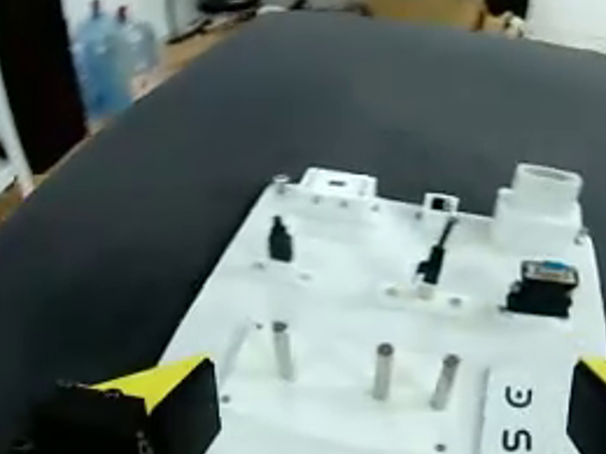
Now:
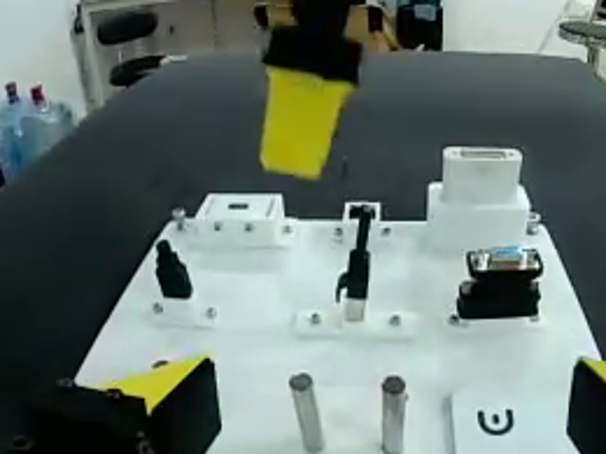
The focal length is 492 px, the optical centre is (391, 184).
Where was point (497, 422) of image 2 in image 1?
[519, 397]
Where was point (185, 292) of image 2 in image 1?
[287, 256]
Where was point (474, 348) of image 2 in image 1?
[513, 334]
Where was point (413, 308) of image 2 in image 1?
[471, 293]
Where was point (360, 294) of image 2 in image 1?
[433, 280]
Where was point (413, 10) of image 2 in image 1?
out of view
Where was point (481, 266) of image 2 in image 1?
[530, 273]
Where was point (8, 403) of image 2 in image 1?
[121, 332]
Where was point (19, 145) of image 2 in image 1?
[99, 60]
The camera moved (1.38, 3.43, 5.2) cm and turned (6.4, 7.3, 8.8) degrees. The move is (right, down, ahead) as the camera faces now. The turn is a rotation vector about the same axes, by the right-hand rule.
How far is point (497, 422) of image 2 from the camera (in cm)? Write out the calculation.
In image 1: (519, 397)
Lens distortion: too large to triangulate
Depth ≈ 18.0 cm
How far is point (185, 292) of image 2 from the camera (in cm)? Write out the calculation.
In image 1: (287, 256)
Lens distortion: too large to triangulate
Depth ≈ 22.6 cm
